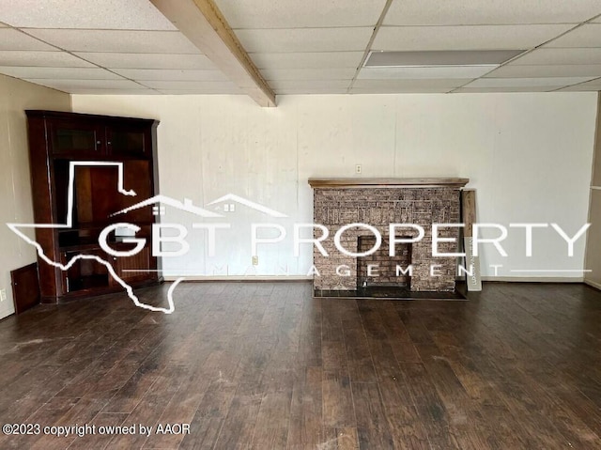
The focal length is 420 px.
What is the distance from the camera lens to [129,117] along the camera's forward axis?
189 inches

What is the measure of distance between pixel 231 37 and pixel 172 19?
79 cm

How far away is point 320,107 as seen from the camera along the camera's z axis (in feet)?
16.6

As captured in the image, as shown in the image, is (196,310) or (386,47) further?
(196,310)

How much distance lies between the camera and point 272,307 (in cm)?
436

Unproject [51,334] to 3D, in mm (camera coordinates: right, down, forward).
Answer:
(-2149, 947, 3629)

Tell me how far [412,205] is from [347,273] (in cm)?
108

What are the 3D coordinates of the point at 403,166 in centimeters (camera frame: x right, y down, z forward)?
(125, -71, 512)

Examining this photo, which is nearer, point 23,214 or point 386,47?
point 386,47

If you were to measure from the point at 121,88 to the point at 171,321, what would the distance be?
2.63 metres

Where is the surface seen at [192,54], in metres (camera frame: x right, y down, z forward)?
(-0.83, -1.30, 3.21)

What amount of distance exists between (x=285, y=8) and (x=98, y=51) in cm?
165

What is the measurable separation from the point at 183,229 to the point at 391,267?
8.56 ft

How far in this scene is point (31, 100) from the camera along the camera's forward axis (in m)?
4.29

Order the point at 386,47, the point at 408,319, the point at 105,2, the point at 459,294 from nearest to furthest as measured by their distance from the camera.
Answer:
the point at 105,2, the point at 386,47, the point at 408,319, the point at 459,294

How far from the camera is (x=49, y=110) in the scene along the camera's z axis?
446 centimetres

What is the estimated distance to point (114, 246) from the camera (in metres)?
4.80

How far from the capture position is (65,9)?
231 cm

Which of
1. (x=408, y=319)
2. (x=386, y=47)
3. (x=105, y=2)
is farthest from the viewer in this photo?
(x=408, y=319)

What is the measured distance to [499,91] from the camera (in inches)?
191

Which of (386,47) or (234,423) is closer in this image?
(234,423)

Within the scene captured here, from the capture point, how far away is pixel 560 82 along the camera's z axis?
4.34 metres

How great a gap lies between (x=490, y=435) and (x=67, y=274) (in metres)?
4.24
